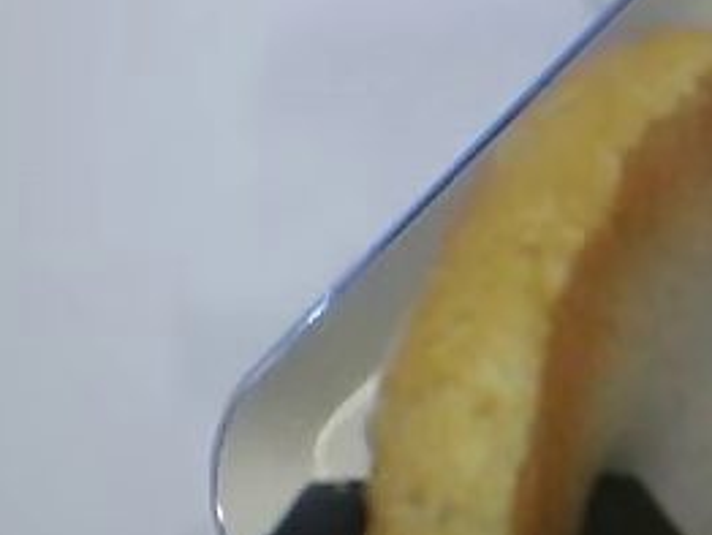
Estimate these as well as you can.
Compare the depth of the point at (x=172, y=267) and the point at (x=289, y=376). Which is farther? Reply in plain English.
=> Measured from the camera, the farther of the point at (x=172, y=267) and the point at (x=289, y=376) is the point at (x=172, y=267).
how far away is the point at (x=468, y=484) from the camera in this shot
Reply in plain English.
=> Measured from the camera, the point at (x=468, y=484) is 10.2 cm away.
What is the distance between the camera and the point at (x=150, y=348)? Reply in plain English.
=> The estimated depth of the point at (x=150, y=348) from the camera is 39.3 cm.
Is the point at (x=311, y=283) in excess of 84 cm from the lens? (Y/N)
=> N.
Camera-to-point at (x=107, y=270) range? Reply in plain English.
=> The range from the camera to the point at (x=107, y=270) is 41.2 cm.
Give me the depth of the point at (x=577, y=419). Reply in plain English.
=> Relative to the camera, the point at (x=577, y=419) sits at a depth of 10.9 cm.
